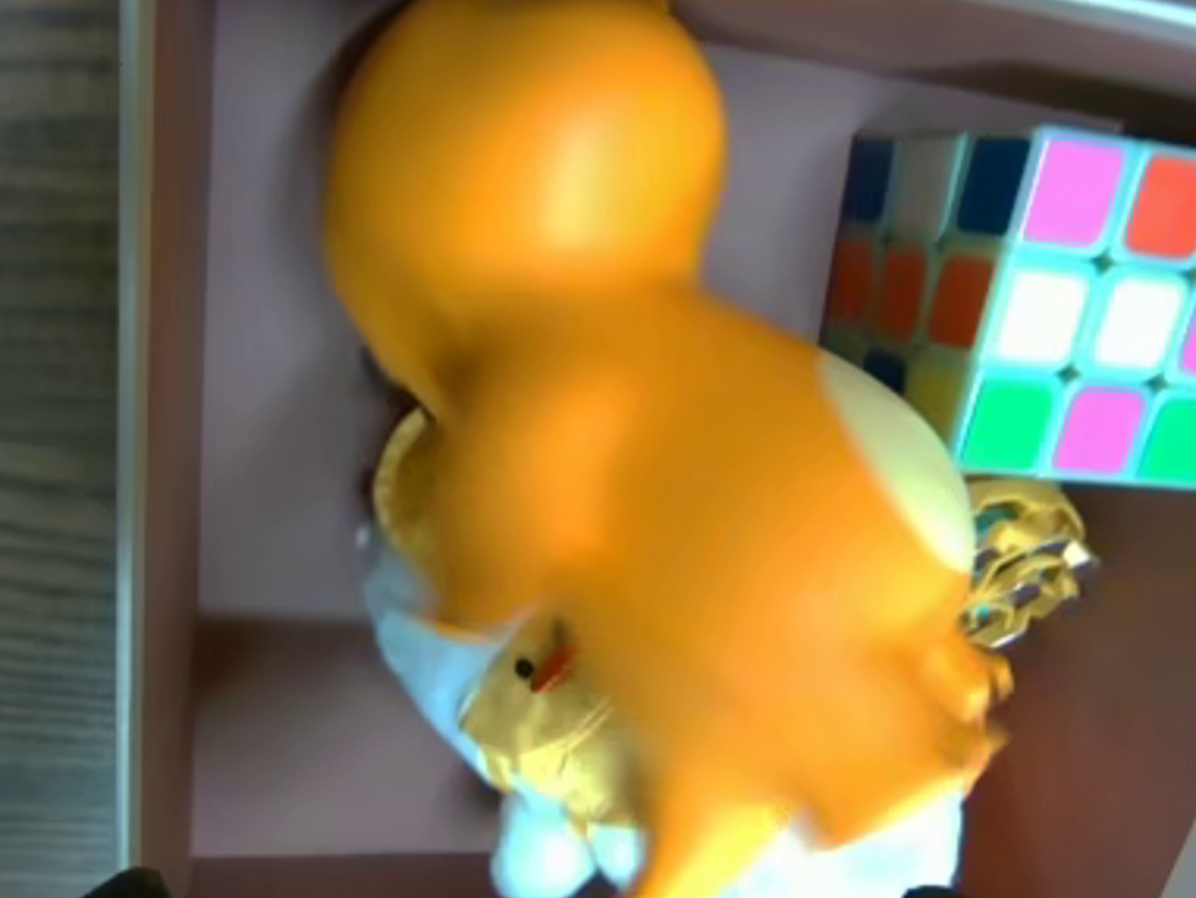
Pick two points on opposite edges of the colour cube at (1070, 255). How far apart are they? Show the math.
True size ~ 5.6 cm
Edge pixels: (1034, 477), (1091, 133)
Apparent size = sqrt((1091 - 1034)**2 + (477 - 133)**2) = 349 px
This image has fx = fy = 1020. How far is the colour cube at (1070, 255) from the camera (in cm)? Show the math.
Distance = focal length * true size / apparent size = 1020 * 5.6 / 349 = 16.4 cm
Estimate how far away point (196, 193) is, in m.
0.17
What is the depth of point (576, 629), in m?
0.16
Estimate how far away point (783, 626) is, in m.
0.15
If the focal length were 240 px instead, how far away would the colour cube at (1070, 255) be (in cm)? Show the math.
Distance = focal length * true size / apparent size = 240 * 5.6 / 349 = 3.9 cm
